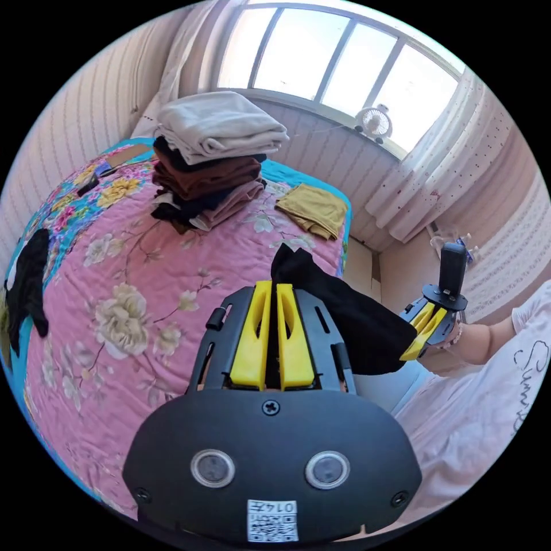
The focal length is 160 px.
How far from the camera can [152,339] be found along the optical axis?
260 millimetres

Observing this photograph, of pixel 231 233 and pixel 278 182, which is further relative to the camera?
pixel 278 182

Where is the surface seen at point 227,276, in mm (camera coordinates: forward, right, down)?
(389, -128, -13)

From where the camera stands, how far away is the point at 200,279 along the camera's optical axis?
36.8 centimetres

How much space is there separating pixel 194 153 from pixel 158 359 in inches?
16.98

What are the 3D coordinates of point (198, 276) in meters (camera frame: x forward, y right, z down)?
(0.371, -0.196, -0.012)

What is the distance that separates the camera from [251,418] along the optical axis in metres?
0.042

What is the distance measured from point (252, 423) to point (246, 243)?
0.449 meters

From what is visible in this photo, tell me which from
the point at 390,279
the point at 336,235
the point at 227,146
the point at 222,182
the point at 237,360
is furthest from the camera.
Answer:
the point at 390,279

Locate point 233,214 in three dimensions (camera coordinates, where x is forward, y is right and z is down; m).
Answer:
(0.500, -0.150, -0.221)

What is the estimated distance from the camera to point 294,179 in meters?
0.764

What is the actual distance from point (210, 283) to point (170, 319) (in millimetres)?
128

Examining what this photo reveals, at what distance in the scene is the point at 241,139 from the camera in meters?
0.281

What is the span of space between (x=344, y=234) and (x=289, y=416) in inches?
27.25

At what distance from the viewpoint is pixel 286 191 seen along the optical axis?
66.0 centimetres

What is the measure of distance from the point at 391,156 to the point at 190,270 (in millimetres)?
1687

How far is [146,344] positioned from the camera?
0.823 feet

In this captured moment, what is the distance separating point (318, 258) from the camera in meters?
0.494

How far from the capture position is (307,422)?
0.041 meters

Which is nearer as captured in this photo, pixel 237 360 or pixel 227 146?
pixel 237 360

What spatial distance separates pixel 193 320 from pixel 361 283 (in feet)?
4.688

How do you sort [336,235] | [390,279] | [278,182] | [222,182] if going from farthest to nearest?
[390,279]
[278,182]
[336,235]
[222,182]

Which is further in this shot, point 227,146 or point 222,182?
point 222,182
